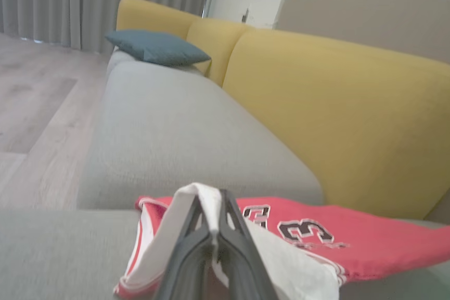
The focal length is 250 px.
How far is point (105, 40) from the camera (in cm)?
299.4
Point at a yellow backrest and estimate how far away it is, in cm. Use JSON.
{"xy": [380, 114], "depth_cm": 56.8}
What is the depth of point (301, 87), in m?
0.829
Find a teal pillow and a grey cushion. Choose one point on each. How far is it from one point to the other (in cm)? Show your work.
Teal pillow: pixel (158, 48), depth ~ 139.2 cm
Grey cushion: pixel (177, 136), depth ~ 58.2 cm
Difference across the image ~ 65.4 cm
Depth difference = 139.2 - 58.2 = 81.0 cm
Straight-line distance = sqrt(difference across the image**2 + depth difference**2) = sqrt(65.4**2 + 81.0**2) = 104.1 cm
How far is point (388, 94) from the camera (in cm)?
56.0
